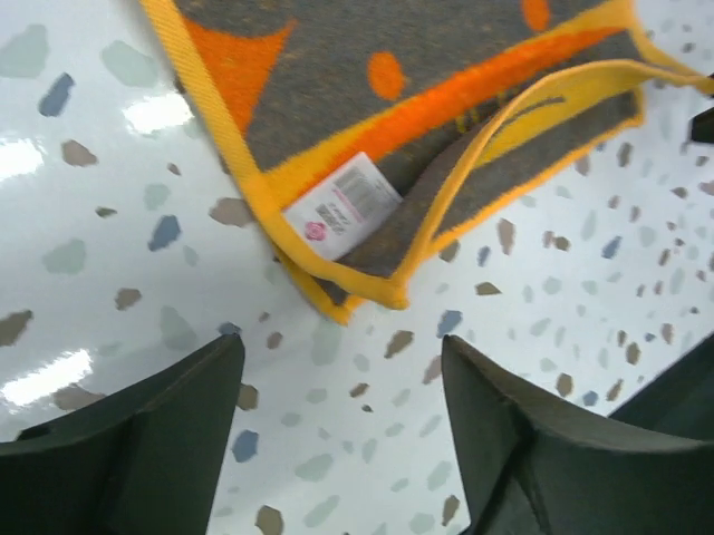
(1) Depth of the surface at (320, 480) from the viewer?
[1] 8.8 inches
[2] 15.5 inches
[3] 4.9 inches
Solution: [1] 8.8 inches
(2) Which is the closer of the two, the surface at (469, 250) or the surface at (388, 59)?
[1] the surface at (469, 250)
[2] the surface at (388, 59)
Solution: [2] the surface at (388, 59)
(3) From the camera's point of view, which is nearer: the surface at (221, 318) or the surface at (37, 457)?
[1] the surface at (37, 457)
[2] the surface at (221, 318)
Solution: [1] the surface at (37, 457)
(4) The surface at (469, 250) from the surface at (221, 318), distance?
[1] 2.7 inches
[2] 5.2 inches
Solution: [2] 5.2 inches
